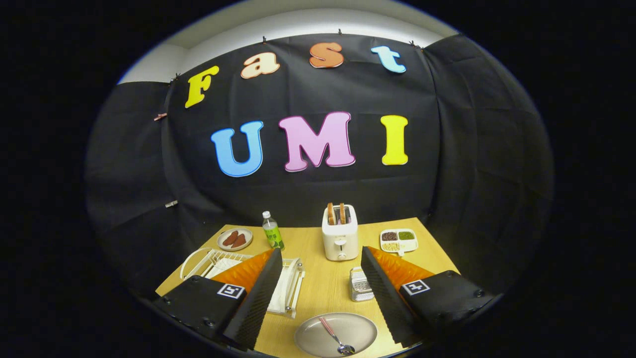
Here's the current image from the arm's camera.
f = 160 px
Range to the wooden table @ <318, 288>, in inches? 16.8 inches
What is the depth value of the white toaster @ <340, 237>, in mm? 502 millimetres
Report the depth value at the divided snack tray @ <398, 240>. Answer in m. 0.583 metres
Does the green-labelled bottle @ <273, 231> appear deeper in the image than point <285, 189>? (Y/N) N
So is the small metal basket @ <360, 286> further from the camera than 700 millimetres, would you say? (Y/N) N
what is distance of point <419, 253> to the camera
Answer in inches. 19.4 inches
